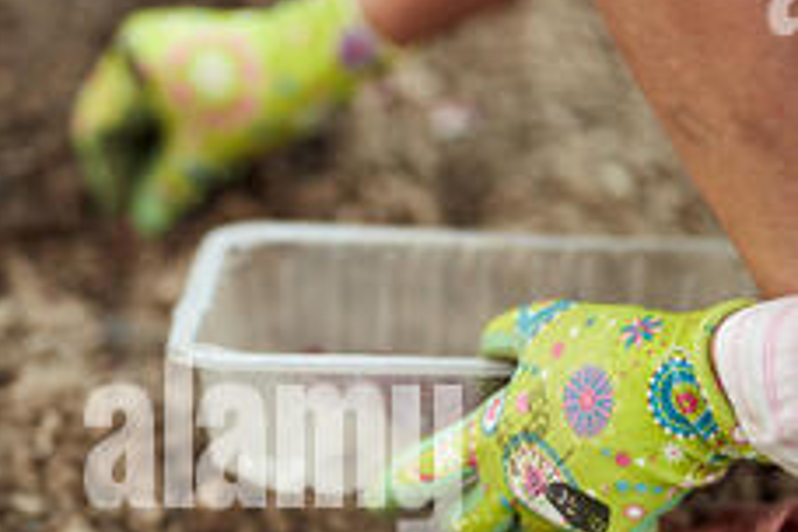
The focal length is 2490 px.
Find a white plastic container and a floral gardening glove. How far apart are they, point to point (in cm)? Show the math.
White plastic container: at (393, 313), depth ≈ 109.1 cm
Floral gardening glove: at (582, 428), depth ≈ 86.3 cm
Offset in the image plane ≈ 7.9 cm
Depth offset = 109.1 - 86.3 = 22.8 cm
Total distance = sqrt(offset in the image plane^2 + depth offset^2) = sqrt(7.9^2 + 22.8^2) = 24.1 cm
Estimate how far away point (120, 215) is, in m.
1.26
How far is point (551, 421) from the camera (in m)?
0.87
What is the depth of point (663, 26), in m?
0.86
